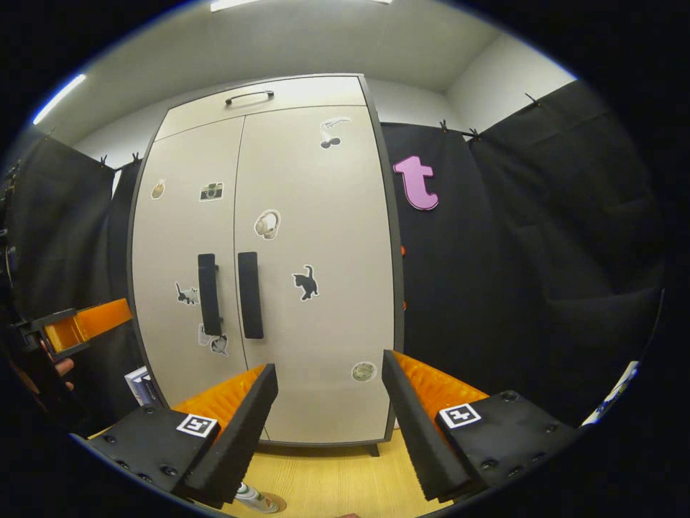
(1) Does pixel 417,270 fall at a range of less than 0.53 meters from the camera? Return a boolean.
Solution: false
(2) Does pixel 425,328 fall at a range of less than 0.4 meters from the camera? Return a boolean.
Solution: false
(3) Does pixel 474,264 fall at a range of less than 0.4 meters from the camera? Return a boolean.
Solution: false
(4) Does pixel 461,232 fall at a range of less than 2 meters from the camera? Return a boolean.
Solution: true
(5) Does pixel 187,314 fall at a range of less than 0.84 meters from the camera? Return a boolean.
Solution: true
